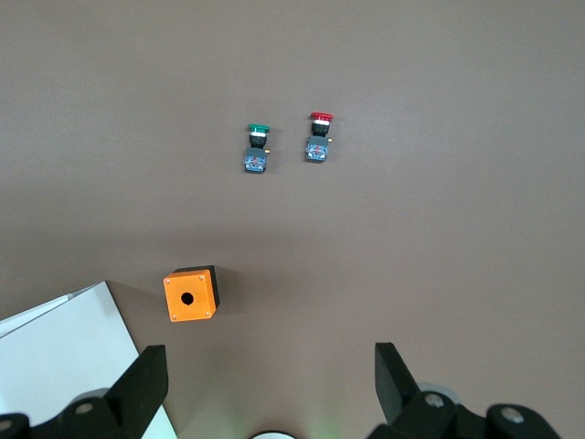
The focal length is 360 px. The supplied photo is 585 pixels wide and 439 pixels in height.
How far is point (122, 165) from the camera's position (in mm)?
637

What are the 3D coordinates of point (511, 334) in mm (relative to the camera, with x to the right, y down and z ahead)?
(403, 211, 652)

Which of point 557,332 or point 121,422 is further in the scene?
point 557,332

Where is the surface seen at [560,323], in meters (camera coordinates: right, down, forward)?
(0.490, 0.189, 0.645)

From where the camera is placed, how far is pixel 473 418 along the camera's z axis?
0.10 m

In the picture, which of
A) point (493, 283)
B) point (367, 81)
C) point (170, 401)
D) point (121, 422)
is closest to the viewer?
point (121, 422)

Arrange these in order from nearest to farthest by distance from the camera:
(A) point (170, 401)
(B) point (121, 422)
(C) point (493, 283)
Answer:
1. (B) point (121, 422)
2. (C) point (493, 283)
3. (A) point (170, 401)

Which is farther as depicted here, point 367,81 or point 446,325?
point 446,325

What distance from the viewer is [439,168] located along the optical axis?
614mm

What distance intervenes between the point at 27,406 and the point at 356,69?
0.67 meters

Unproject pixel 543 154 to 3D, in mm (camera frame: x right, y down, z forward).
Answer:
(428, -115, 603)

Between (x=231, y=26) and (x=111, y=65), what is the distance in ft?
0.72

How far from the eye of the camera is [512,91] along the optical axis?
590mm

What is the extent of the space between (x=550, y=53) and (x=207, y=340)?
0.79 m

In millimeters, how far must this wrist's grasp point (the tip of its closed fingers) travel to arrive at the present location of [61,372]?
481

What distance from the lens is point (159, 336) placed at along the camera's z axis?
0.68m

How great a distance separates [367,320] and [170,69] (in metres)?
0.57

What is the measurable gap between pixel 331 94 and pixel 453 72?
0.681 feet

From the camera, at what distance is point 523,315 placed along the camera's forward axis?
0.65 meters

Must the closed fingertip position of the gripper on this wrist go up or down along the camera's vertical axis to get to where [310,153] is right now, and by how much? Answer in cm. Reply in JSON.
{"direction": "up", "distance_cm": 17.3}

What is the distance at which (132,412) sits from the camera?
11.9 cm

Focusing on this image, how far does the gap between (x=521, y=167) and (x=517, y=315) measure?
10.60 inches

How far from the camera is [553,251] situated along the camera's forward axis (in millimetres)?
627

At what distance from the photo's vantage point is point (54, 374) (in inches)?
18.86

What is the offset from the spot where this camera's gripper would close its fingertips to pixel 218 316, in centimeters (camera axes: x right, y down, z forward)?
(-13.5, 12.3, 50.9)

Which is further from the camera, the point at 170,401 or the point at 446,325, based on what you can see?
the point at 170,401

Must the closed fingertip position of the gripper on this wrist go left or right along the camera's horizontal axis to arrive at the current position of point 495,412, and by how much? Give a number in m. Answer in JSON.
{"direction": "right", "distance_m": 0.066}
